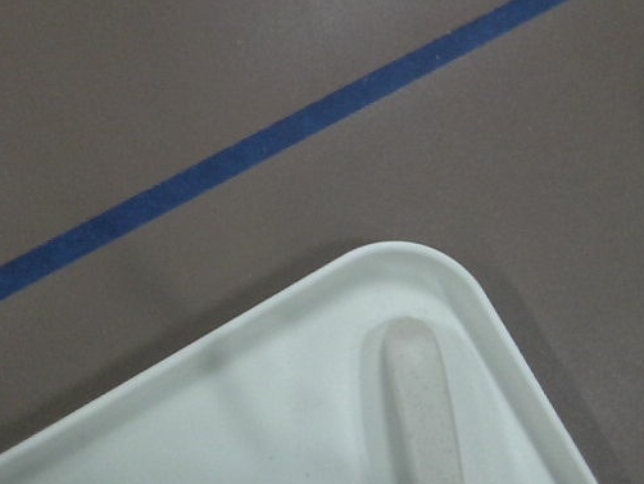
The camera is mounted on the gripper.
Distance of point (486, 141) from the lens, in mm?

202 mm or so.

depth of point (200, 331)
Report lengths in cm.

Somewhere near 18.8 cm.

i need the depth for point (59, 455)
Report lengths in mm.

179 mm from the camera.

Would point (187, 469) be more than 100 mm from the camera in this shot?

Yes

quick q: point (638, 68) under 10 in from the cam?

Yes

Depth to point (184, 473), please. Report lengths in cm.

Depth: 18.2 cm.

